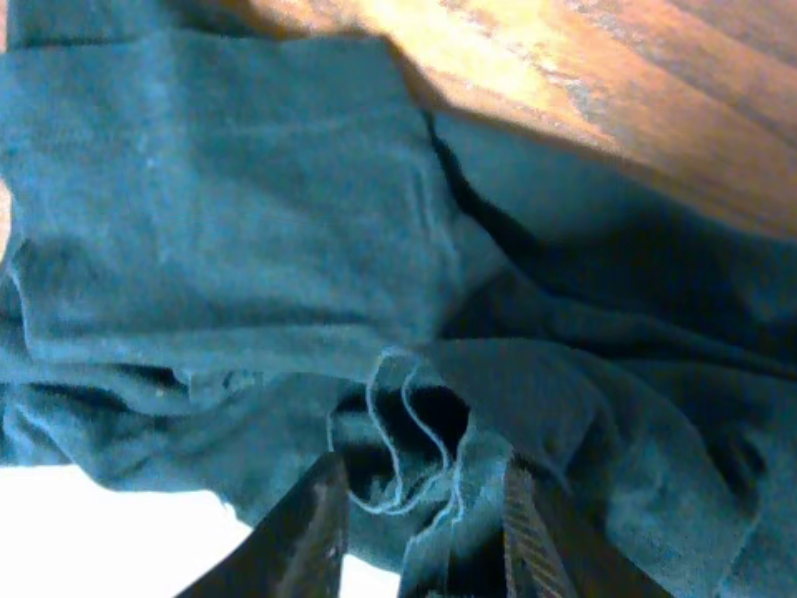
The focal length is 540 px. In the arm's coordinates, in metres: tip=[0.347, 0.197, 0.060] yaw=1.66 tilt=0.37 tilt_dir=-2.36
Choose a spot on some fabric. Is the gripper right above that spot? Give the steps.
Fabric: at (321, 271)
Spot straight below the gripper: (481, 378)
Error right in the picture ≈ -0.038 m
Error up in the picture ≈ 0.034 m
Picture right, in the arm's axes = (cos(yaw), sin(yaw)) = (cos(1.66), sin(1.66)) = (-0.089, 0.996)
Picture up, in the arm's axes = (-sin(yaw), cos(yaw)) = (-0.996, -0.089)
Move = error right × picture right + error up × picture up = -0.038 × (-0.089, 0.996) + 0.034 × (-0.996, -0.089) = (-0.030, -0.041) m
New position = tip + move = (0.347, 0.197) + (-0.030, -0.041) = (0.317, 0.156) m
Length of the move = √((-0.030)² + (-0.041)²) = 0.051 m
Lined up (within 0.02 m)? 0.051 ≥ 0.02, so no
